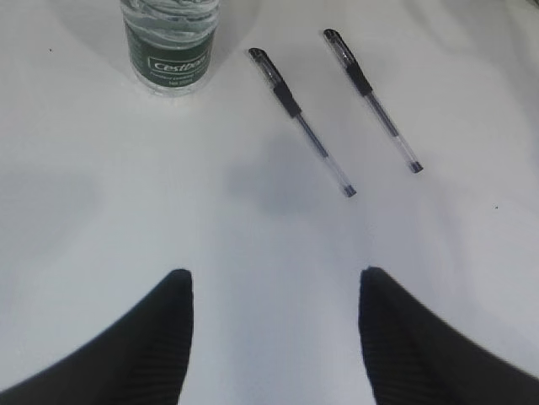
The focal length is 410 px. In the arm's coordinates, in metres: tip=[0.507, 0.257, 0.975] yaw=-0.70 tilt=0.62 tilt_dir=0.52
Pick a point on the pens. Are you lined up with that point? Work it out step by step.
Pens: pixel (299, 118)
Spot straight below the gripper: (210, 284)
Gap right in the image ≈ 0.069 m
Gap up in the image ≈ 0.137 m
Image right, in the arm's axes = (cos(yaw), sin(yaw)) = (cos(-0.70), sin(-0.70)) = (0.765, -0.644)
Image up, in the arm's axes = (-sin(yaw), cos(yaw)) = (0.644, 0.765)
Move = gap right × image right + gap up × image up = 0.069 × (0.765, -0.644) + 0.137 × (0.644, 0.765) = (0.141, 0.060) m
Goal = tip + move = (0.507, 0.257) + (0.141, 0.060) = (0.648, 0.317) m
Length of the move = √(0.141² + 0.060²) = 0.153 m
Lined up (within 0.02 m)? 0.153 ≥ 0.02, so no
